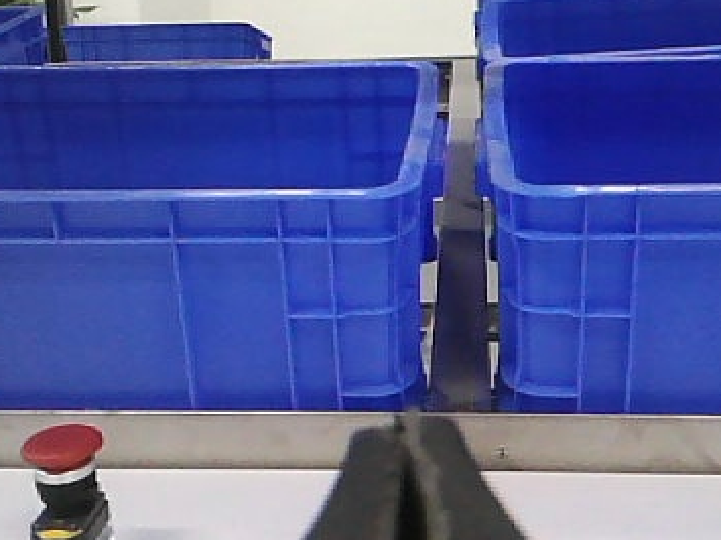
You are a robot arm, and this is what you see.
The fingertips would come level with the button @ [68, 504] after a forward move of 31.3cm.
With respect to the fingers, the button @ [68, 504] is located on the left.
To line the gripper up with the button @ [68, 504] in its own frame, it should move 16.1cm left and 22.9cm down.
